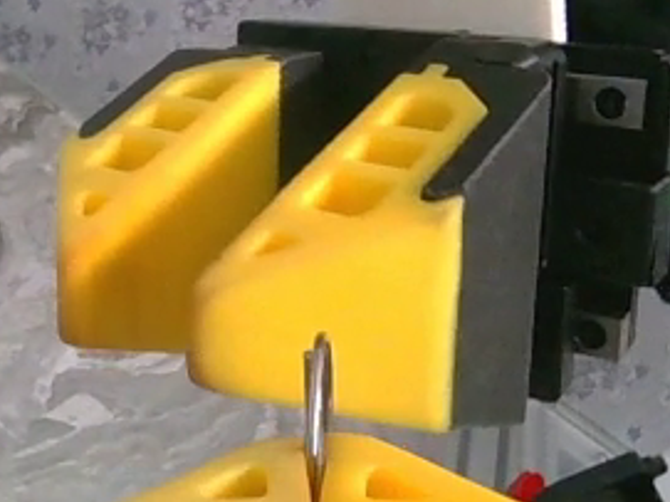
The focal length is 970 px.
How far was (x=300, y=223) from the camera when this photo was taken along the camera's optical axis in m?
0.133

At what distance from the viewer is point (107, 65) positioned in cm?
74.9

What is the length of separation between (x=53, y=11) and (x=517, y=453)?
0.478 metres

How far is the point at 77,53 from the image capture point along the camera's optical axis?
0.749 meters

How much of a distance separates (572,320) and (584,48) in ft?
0.170

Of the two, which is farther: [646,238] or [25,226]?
[25,226]

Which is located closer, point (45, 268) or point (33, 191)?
point (45, 268)

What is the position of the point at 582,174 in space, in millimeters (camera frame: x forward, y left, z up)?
(183, -46, 15)

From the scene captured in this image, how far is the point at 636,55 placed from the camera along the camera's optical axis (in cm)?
17.7

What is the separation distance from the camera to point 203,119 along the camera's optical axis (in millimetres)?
165

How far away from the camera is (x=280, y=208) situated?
5.35 inches

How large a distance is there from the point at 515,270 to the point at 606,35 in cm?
10.6

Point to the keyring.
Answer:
(312,391)

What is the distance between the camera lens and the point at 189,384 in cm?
55.1

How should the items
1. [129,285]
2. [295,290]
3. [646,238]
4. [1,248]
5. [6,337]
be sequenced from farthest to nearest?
[1,248] > [6,337] > [646,238] > [129,285] > [295,290]

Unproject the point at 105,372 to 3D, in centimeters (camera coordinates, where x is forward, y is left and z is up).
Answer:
(51.9, 12.2, -6.3)

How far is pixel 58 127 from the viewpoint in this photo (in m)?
0.655

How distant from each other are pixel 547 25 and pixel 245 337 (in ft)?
0.322
